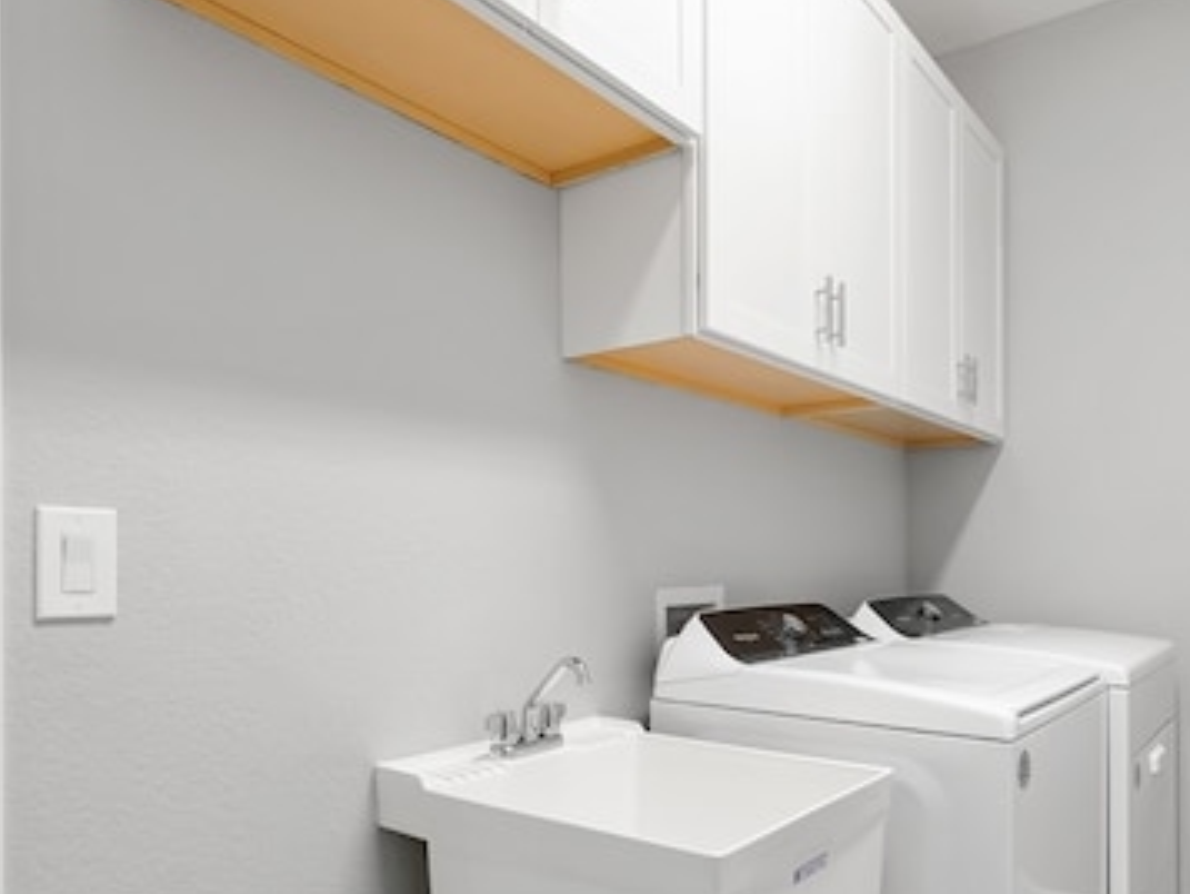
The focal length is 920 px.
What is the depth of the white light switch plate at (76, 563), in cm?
93.4
